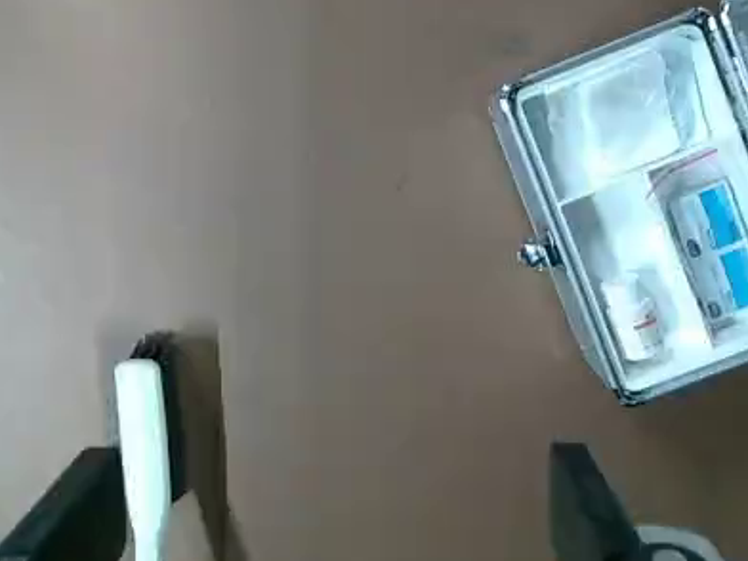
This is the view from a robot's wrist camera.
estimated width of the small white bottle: 4cm.
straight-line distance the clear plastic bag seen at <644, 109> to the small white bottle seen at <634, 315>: 15cm.
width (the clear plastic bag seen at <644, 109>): 8cm.
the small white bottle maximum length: 6cm.
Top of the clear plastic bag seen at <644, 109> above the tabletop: 11cm.
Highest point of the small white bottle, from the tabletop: 11cm.
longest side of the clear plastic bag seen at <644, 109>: 11cm.
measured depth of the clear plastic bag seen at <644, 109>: 53cm.
